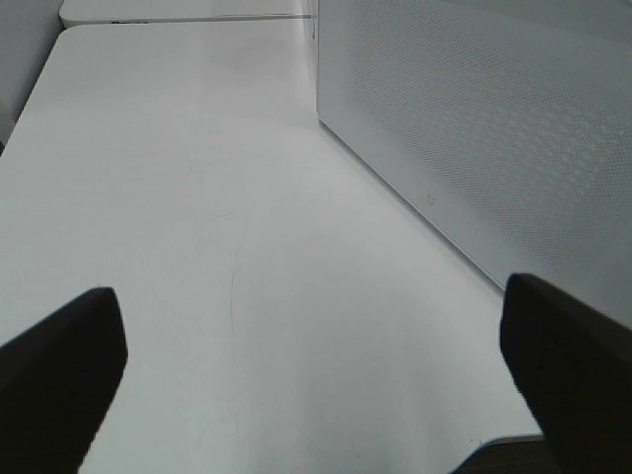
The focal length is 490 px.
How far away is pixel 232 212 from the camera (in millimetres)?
465

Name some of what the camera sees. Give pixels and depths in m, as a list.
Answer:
- white perforated panel [494, 129]: 0.331 m

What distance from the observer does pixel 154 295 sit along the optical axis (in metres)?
0.407

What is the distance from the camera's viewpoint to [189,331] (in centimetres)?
38.7

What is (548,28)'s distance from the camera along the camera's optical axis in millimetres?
268

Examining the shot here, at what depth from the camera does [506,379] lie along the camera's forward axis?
0.363 metres

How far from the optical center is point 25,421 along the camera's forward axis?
0.080 meters

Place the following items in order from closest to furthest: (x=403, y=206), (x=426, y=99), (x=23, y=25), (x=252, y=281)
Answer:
(x=426, y=99) → (x=252, y=281) → (x=403, y=206) → (x=23, y=25)

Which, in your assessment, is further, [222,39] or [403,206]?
[222,39]

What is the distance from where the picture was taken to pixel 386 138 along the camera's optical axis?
445mm

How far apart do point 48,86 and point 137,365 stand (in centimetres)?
39.8

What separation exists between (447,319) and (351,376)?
0.306 feet

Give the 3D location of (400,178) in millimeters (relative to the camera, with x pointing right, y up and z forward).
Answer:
(81, 35, 458)

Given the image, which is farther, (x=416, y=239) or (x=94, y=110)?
(x=94, y=110)

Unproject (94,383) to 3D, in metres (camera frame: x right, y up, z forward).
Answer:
(-0.047, -0.036, 0.104)

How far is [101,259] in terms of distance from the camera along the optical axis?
0.431m

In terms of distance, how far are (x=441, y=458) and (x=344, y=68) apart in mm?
330

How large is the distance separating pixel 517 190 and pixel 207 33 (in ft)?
1.631
